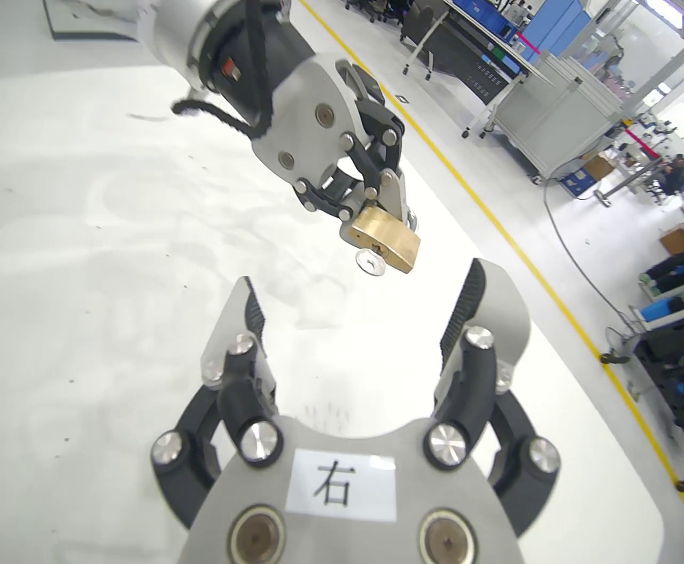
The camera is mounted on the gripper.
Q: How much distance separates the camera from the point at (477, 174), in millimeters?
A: 2215 millimeters
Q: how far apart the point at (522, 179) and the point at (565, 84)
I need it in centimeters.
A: 92.8 centimeters
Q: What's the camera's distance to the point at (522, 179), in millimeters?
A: 2522 millimeters
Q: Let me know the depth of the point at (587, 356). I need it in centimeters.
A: 155.8 centimeters
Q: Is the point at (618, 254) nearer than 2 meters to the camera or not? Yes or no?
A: no
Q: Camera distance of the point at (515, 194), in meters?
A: 2.301 meters
